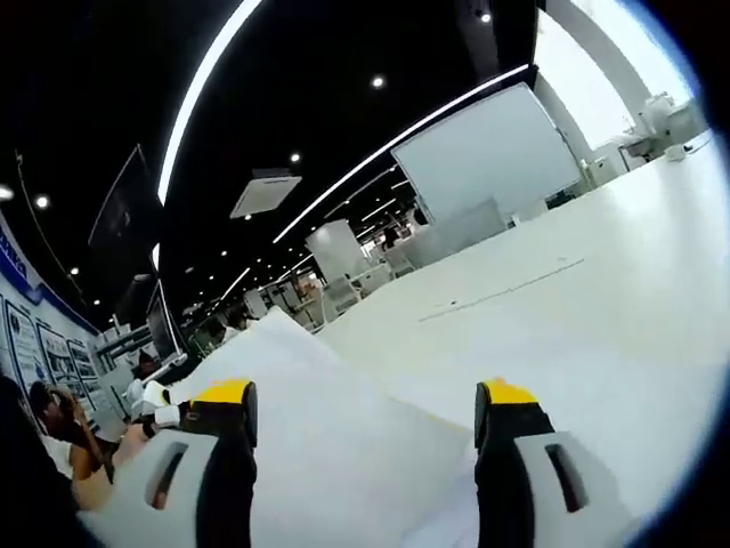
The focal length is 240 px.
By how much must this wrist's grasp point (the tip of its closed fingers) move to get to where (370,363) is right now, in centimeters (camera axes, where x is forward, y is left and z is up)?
(21.4, 0.5, -7.3)

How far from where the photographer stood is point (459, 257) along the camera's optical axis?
81.3 centimetres

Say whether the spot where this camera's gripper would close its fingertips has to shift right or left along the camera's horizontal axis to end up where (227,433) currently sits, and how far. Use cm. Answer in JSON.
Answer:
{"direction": "left", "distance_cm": 6.1}

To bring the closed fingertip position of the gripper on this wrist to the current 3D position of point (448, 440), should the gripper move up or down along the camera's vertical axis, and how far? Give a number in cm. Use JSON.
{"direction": "down", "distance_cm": 5.7}

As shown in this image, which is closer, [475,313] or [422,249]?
[475,313]

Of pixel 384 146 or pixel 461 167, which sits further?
pixel 384 146

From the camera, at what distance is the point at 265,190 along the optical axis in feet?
10.097

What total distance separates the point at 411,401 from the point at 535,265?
0.310m

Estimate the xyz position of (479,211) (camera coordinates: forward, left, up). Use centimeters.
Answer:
(93.1, -49.3, 28.3)

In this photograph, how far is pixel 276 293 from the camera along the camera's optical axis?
5018 millimetres

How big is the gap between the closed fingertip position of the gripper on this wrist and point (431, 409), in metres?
0.085

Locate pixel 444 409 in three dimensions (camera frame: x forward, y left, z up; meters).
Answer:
(0.166, -0.063, -0.107)

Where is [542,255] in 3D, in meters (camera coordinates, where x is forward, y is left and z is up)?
(0.351, -0.322, 0.040)

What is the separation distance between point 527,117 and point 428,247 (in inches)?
36.15

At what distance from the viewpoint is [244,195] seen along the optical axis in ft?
9.506

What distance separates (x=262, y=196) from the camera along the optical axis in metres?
3.217

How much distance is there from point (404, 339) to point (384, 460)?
0.236 metres

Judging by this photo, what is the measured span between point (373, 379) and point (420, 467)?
0.171 m

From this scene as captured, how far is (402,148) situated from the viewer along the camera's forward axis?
1143 millimetres

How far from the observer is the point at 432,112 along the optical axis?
3.370 meters

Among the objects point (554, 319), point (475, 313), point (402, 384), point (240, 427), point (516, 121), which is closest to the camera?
point (240, 427)

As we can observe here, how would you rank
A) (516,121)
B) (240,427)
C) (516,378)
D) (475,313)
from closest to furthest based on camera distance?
(240,427) < (516,378) < (475,313) < (516,121)

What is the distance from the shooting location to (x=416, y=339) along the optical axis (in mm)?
341

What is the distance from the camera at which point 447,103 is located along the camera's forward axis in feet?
10.412

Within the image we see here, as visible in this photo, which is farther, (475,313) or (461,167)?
(461,167)

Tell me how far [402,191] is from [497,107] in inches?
80.67

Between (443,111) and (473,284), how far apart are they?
429.7 centimetres
